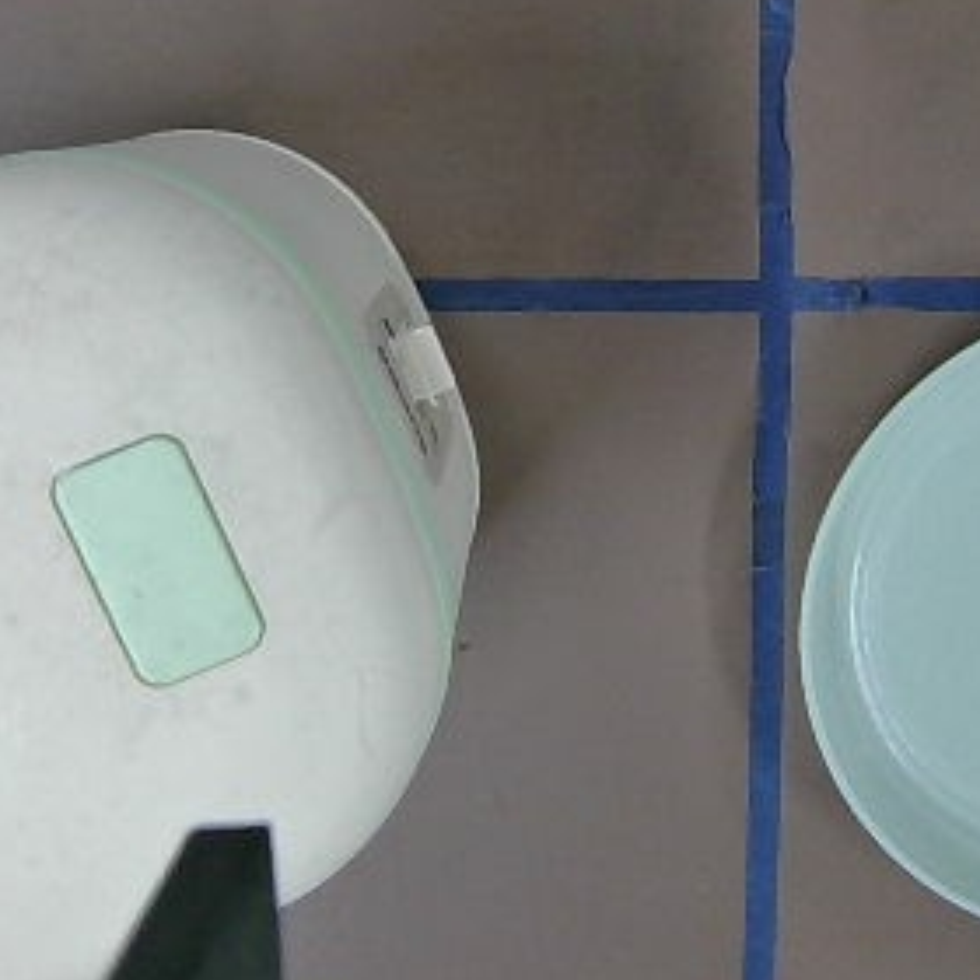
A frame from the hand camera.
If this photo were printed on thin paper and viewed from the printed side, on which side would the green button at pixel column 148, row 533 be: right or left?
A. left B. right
A.

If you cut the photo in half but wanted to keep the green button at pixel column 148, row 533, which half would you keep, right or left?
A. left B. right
A.

